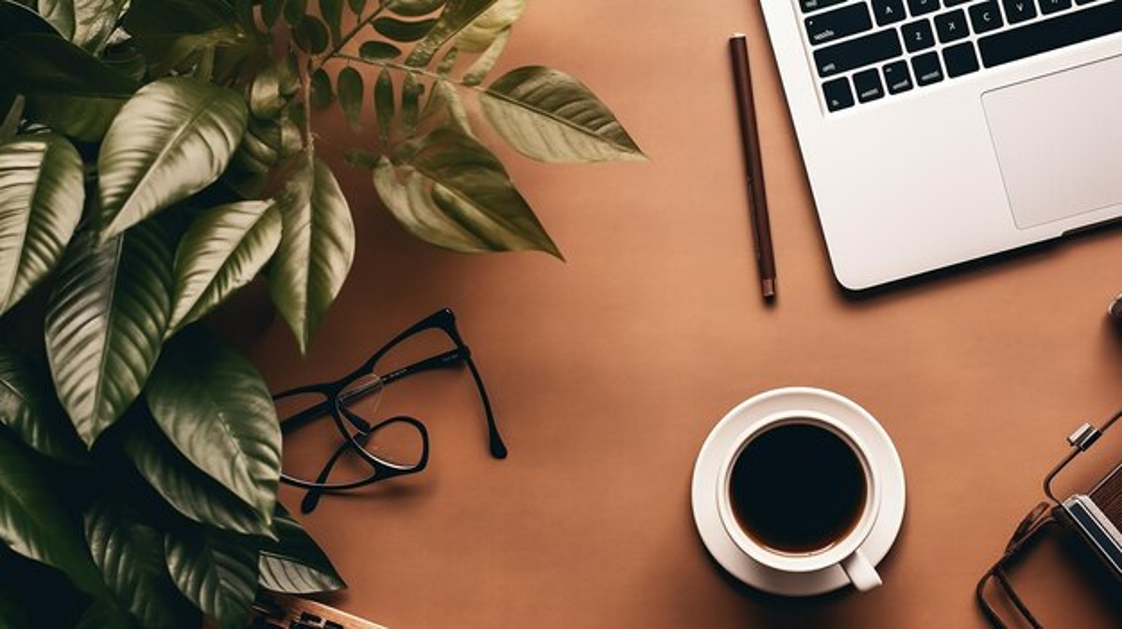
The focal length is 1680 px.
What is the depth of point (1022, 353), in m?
1.052
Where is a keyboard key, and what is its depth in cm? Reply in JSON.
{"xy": [857, 52], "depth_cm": 104.0}
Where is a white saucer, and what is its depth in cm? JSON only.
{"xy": [721, 448], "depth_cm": 105.2}
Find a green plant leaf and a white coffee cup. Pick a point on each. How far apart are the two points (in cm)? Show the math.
Green plant leaf: pixel (108, 325), depth ~ 91.7 cm
White coffee cup: pixel (828, 552), depth ~ 98.3 cm
Difference in the image plane ~ 42.6 cm
Depth difference = 98.3 - 91.7 = 6.6 cm
Distance = sqrt(difference in the image plane**2 + depth difference**2) = sqrt(42.6**2 + 6.6**2) = 43.1 cm
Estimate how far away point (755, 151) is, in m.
1.066
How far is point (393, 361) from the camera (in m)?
1.099
